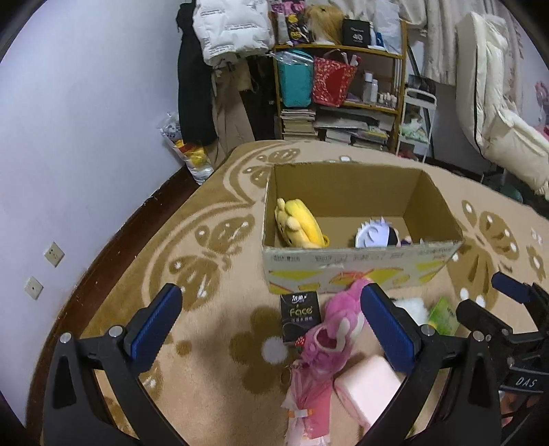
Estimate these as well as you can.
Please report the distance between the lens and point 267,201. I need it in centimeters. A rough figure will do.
~24 cm.
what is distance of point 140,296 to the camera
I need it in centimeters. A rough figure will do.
~29 cm.
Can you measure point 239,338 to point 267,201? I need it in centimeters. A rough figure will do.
~17 cm.
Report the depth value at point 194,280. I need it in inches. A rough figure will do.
~12 in.
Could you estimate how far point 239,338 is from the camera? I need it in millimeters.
~235 mm.
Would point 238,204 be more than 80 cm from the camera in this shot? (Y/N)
N.
